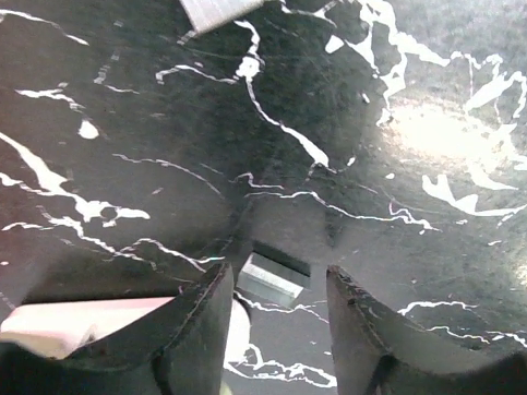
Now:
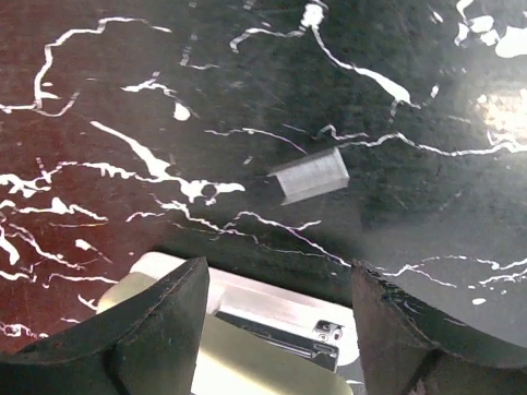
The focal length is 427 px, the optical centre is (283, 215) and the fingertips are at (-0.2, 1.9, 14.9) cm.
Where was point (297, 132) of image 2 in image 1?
[214, 173]
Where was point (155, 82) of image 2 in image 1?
[60, 92]
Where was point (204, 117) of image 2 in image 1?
[114, 140]
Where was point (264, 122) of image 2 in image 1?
[180, 158]
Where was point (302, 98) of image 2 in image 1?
[224, 143]
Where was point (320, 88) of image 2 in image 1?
[244, 137]
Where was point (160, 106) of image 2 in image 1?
[63, 119]
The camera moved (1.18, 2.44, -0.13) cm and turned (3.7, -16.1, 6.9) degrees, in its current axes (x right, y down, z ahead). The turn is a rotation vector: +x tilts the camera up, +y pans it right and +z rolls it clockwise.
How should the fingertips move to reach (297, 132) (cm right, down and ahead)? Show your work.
Match in image 1: (214, 173)
Lens distortion: small
Without the rotation = (214, 173) rotated by (-3.7, 16.1, -6.9) degrees = (332, 202)
Parallax in y = 202 - 132 = 70 px
Pixels from centre = 202 - 215 = -13 px
Depth = (focal length * move down - pixels from centre * move ahead) / parallax = (427 * 2.44 - (-13) * (-0.13)) / 70 = (1041.88 - 1.69) / 70 = 1040.19 / 70 = 14.9 cm
Right of the camera = (x - centre x) * depth / focal length = (297 - 283) * 14.9 / 427 = 0.5 cm
Down from the camera = (y - centre y) * depth / focal length = (132 - 215) * 14.9 / 427 = -2.9 cm
From the fingertips = (right, down, depth) - fingertips = (0.5, -2.9, 14.9) - (-0.2, 1.9, 14.9) = (0.7, -4.8, 0.0) cm
Between the fingers? no
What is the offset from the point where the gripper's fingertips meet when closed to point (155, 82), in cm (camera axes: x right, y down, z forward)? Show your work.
Match in image 1: (60, 92)
Lens distortion: small
Without the rotation = (60, 92) rotated by (-3.7, 16.1, -6.9) degrees = (188, 150)
Parallax in y = 150 - 82 = 68 px
Pixels from centre = 150 - 215 = -65 px
Depth = (focal length * move down - pixels from centre * move ahead) / parallax = (427 * 2.44 - (-65) * (-0.13)) / 68 = (1041.88 - 8.45) / 68 = 1033.43 / 68 = 15.2 cm
Right of the camera = (x - centre x) * depth / focal length = (155 - 283) * 15.2 / 427 = -4.6 cm
Down from the camera = (y - centre y) * depth / focal length = (82 - 215) * 15.2 / 427 = -4.7 cm
From the fingertips = (right, down, depth) - fingertips = (-4.6, -4.7, 15.2) - (-0.2, 1.9, 14.9) = (-4.4, -6.6, 0.3) cm
Between the fingers? no
